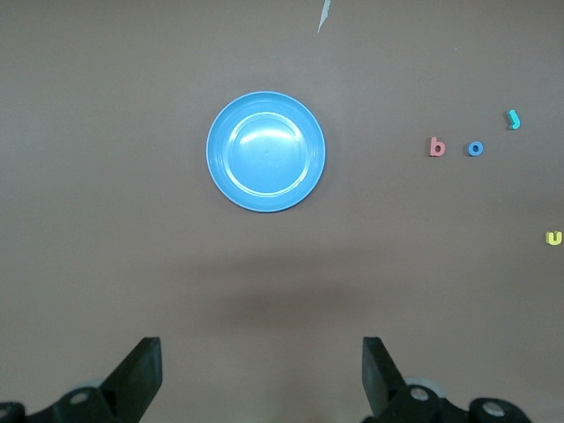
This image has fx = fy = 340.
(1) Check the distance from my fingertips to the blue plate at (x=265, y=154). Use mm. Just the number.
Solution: 450
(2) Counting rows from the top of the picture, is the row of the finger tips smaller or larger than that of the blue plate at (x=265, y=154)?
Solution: larger
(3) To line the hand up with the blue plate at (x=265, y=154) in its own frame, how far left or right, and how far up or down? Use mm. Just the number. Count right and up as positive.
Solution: -23, 128
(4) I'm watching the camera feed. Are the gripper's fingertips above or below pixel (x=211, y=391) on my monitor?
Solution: above
